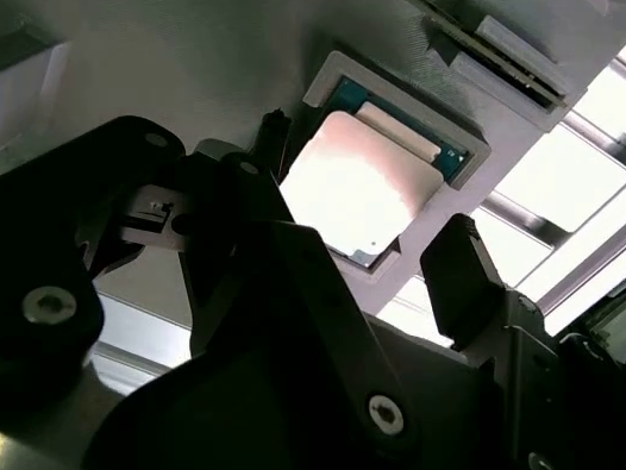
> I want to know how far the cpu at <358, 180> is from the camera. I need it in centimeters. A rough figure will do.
15cm
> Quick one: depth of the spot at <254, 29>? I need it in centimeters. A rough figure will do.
13cm
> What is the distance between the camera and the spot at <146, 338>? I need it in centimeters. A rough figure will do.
22cm
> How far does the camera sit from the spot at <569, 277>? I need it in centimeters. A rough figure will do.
19cm
